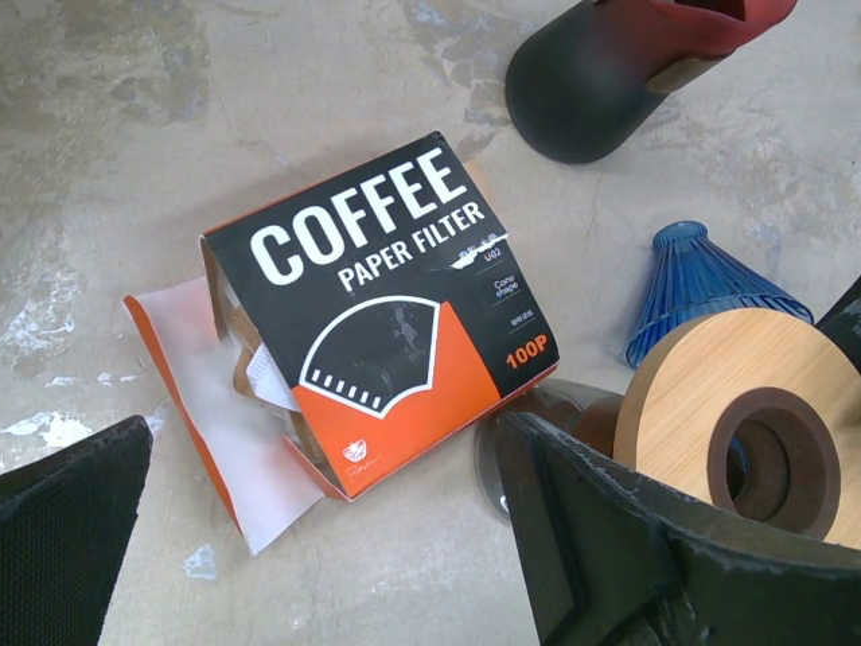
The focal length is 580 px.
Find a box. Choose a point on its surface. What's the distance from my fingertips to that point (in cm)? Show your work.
Where the fingertips would meet: at (333, 423), depth ≈ 14.8 cm
Box: at (361, 302), depth ≈ 26.3 cm
Forward = object depth − fingertip depth = 26.3 − 14.8 = 11.5 cm
Right of the fingertips ≈ 0.7 cm
Down from the fingertips ≈ -3.6 cm
Total distance = √(forward² + right² + down²) = √(11.5² + 0.7² + (-3.6)²) = 12.1 cm
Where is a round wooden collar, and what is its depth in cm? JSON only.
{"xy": [748, 413], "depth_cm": 20.2}
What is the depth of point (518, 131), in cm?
36.3
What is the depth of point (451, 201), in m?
0.282
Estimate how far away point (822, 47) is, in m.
0.453
